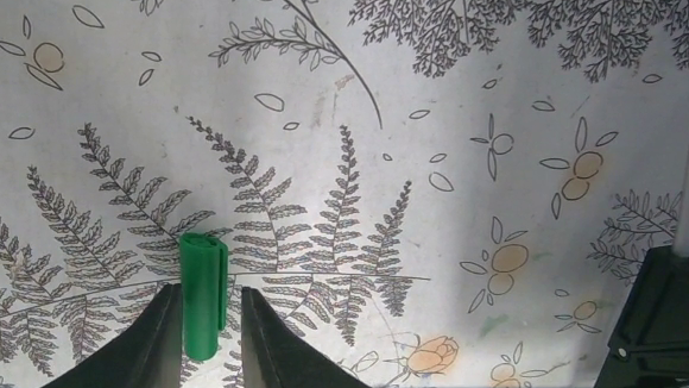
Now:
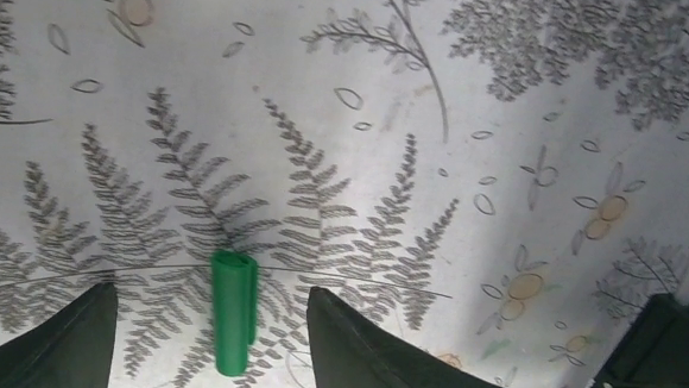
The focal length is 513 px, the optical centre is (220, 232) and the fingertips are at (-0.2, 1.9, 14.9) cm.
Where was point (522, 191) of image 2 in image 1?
[478, 162]
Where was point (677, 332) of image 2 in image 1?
[678, 287]
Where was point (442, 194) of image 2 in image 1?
[392, 178]
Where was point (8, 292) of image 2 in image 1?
out of view
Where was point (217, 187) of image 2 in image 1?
[162, 205]
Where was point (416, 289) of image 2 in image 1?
[389, 276]
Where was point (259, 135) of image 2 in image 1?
[190, 150]
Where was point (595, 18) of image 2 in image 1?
out of view
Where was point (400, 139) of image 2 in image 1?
[334, 132]
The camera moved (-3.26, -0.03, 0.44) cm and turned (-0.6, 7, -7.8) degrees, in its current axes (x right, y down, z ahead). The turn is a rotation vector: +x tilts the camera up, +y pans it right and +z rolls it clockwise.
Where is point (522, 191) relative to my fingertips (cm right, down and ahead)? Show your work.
In image 1: (478, 162)
Lens distortion: small
Corrected for the turn = (478, 162) rotated by (0.6, -7, 7.8) degrees = (411, 190)
Shift in x = 411 - 522 = -111 px
Pixels from centre = 411 - 220 = 191 px
Depth = (focal length * move right - pixels from centre * move ahead) / shift = (513 * (-3.26) - 191 * 0.44) / (-111) = (-1672.38 - 84.04) / (-111) = -1756.42 / (-111) = 15.8 cm
Right of the camera = (x - centre x) * depth / focal length = (522 - 220) * 15.8 / 513 = 9.3 cm
Down from the camera = (y - centre y) * depth / focal length = (191 - 232) * 15.8 / 513 = -1.3 cm
From the fingertips = (right, down, depth) - fingertips = (9.3, -1.3, 15.8) - (-0.2, 1.9, 14.9) = (9.5, -3.2, 0.9) cm
If I closed now, would that point be between the fingertips? no
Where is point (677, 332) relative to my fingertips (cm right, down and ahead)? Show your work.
In image 1: (678, 287)
Lens distortion: small
Corrected for the turn = (678, 287) rotated by (0.6, -7, 7.8) degrees = (566, 329)
Shift in x = 566 - 677 = -111 px
Pixels from centre = 566 - 220 = 346 px
Depth = (focal length * move right - pixels from centre * move ahead) / shift = (513 * (-3.26) - 346 * 0.44) / (-111) = (-1672.38 - 152.24) / (-111) = -1824.62 / (-111) = 16.4 cm
Right of the camera ≈ 14.8 cm
Down from the camera ≈ 3.2 cm
From the fingertips = (right, down, depth) - fingertips = (14.8, 3.2, 16.4) - (-0.2, 1.9, 14.9) = (15.0, 1.3, 1.5) cm
If I closed now, would that point be between the fingertips? no
